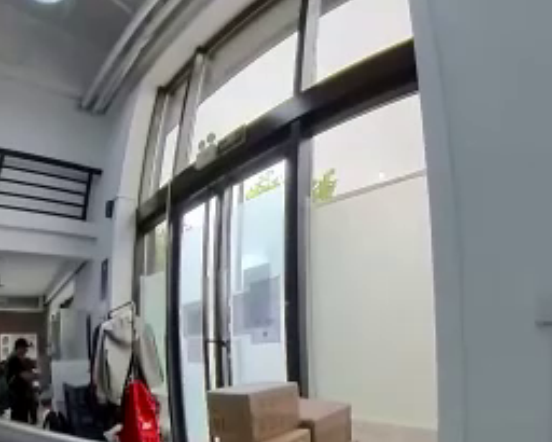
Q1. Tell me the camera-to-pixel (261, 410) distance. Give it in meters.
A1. 1.0

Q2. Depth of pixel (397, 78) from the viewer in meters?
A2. 1.8

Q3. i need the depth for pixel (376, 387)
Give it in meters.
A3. 1.4

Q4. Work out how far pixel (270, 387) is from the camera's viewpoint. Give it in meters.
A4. 1.1

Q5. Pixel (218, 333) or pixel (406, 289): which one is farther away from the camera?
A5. pixel (218, 333)

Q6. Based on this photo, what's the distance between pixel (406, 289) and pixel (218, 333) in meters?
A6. 1.5

